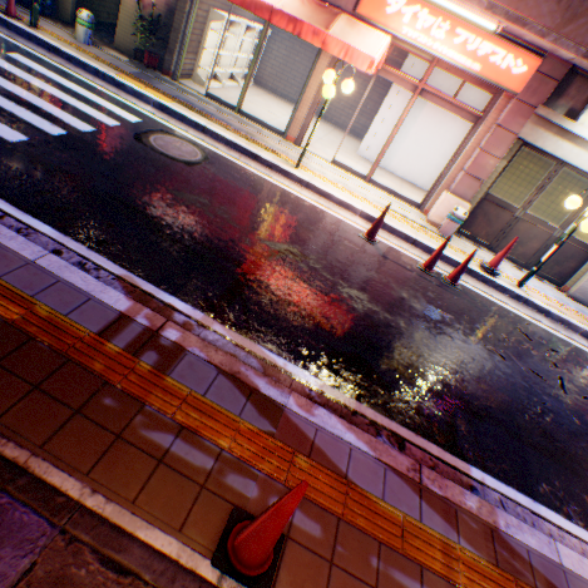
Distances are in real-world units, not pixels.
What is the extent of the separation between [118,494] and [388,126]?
13.0 metres

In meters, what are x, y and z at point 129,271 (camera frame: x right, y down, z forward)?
(-1.90, -0.26, 4.49)

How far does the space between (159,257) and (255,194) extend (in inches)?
132

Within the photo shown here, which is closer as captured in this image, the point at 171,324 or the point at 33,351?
the point at 33,351

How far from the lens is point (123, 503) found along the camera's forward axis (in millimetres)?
2488

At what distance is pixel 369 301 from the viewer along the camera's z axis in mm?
6407

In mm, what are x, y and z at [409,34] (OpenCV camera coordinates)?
(2530, -5769, 8946)

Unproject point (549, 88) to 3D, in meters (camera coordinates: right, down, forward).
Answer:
(5.40, -4.38, 8.77)

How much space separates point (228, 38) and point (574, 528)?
47.6 feet

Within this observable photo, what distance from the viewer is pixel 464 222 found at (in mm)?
10630

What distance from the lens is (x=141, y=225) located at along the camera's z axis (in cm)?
531

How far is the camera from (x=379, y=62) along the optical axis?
31.0ft

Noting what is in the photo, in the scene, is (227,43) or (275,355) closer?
(275,355)

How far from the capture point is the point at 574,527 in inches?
176

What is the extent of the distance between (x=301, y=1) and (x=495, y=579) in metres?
10.7

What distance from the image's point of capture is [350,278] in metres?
6.74

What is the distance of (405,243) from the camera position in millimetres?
9232

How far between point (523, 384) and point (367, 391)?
3.23 m

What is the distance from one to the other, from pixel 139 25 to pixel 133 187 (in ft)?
24.1

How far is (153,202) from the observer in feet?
19.4

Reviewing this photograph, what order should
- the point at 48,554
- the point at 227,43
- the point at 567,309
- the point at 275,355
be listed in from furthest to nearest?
1. the point at 227,43
2. the point at 567,309
3. the point at 275,355
4. the point at 48,554

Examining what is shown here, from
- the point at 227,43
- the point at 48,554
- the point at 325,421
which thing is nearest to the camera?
the point at 48,554

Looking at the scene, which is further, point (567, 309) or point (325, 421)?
point (567, 309)
